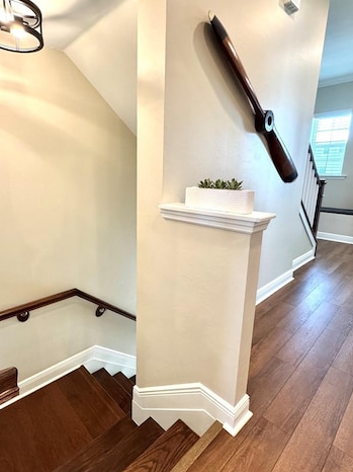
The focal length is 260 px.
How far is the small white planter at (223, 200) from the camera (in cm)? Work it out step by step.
Edge pixels: (184, 198), (253, 202)
Actual size ≈ 31.3 cm
Apparent size = √((253 − 184)² + (202 − 198)²) = 69 px
Depth = focal length × actual size / apparent size = 260 × 31.3 / 69 = 117.9 cm
